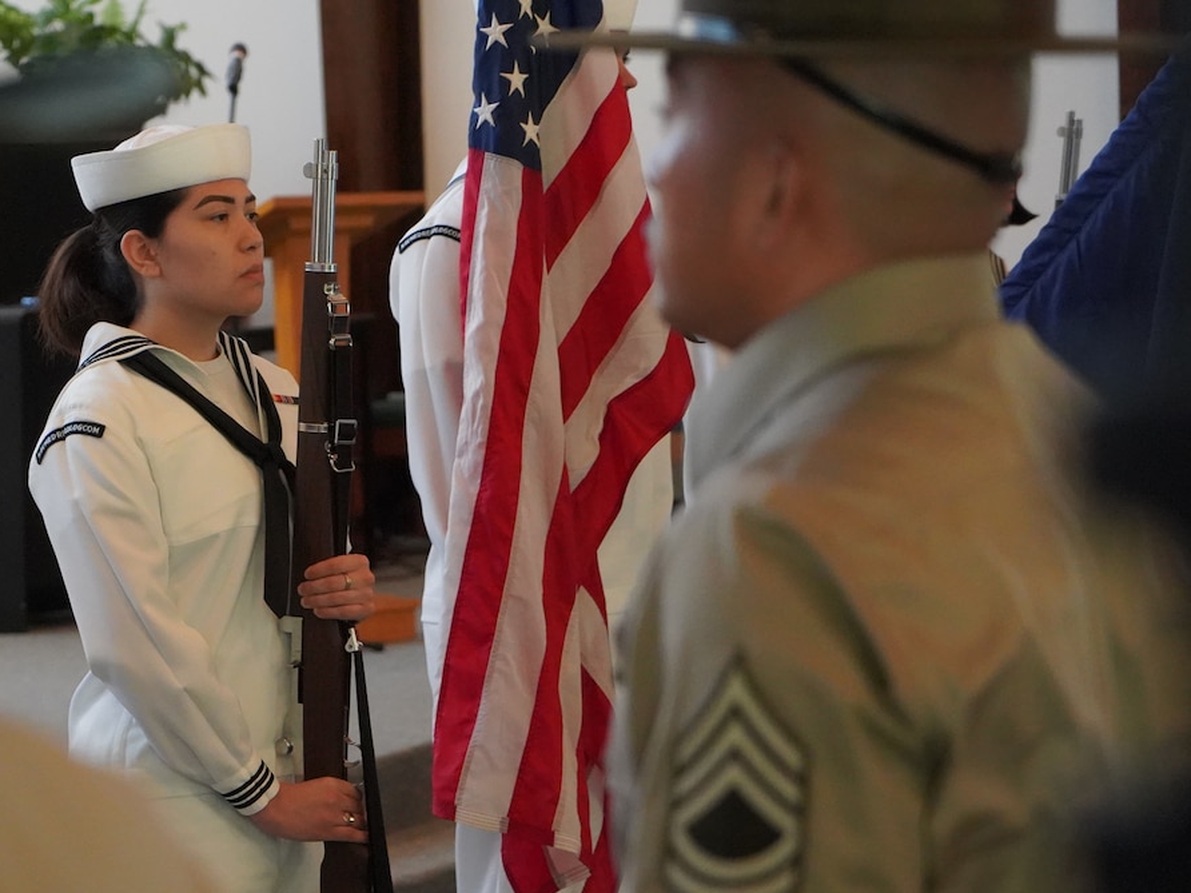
<question>For this image, determine the depth of the white sailor hat near (162, 162). A rough figure will do. Say it as you would aloud.</question>
<answer>three hundred forty-eight centimetres</answer>
